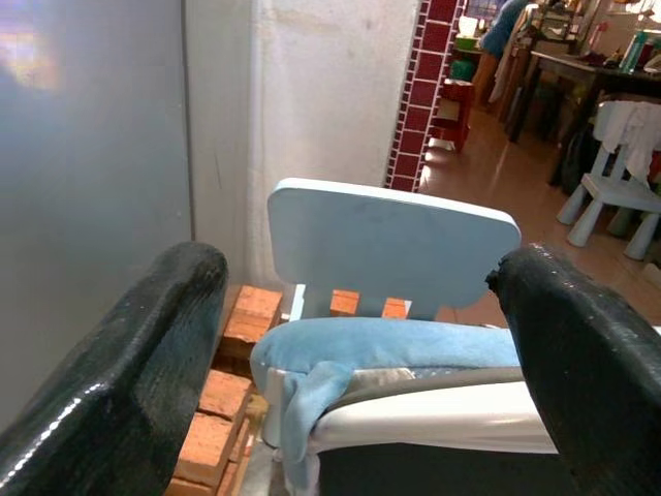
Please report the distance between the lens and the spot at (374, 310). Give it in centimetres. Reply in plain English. Estimated at 70.1 cm.
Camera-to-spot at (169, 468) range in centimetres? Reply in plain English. That's 7.4 cm.
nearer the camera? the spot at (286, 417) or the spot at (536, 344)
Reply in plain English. That would be the spot at (536, 344).
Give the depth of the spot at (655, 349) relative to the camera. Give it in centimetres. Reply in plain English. Estimated at 6.2 cm.
